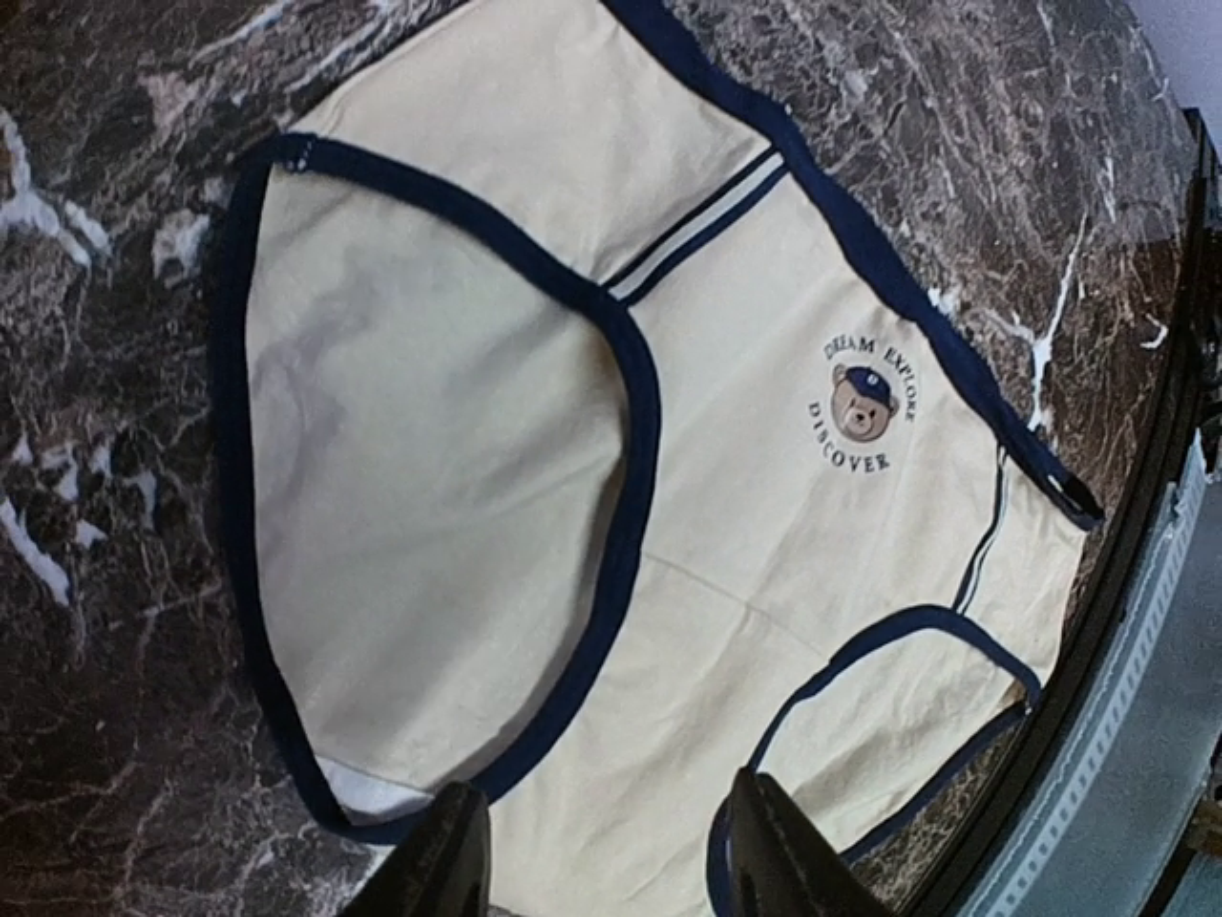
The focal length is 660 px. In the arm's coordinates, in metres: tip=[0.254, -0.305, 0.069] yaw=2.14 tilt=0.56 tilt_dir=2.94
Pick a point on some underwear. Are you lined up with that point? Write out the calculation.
Underwear: at (631, 495)
Where the gripper would land: (510, 692)
Offset right in the image ≈ 0.031 m
Offset up in the image ≈ 0.044 m
Image right, in the arm's axes = (cos(yaw), sin(yaw)) = (cos(2.14), sin(2.14)) = (-0.539, 0.842)
Image up, in the arm's axes = (-sin(yaw), cos(yaw)) = (-0.842, -0.539)
Move = offset right × image right + offset up × image up = 0.031 × (-0.539, 0.842) + 0.044 × (-0.842, -0.539) = (-0.054, 0.002) m
New position = tip + move = (0.254, -0.305) + (-0.054, 0.002) = (0.200, -0.303) m
Length of the move = √((-0.054)² + 0.002²) = 0.054 m
Lined up (within 0.02 m)? 0.054 ≥ 0.02, so no
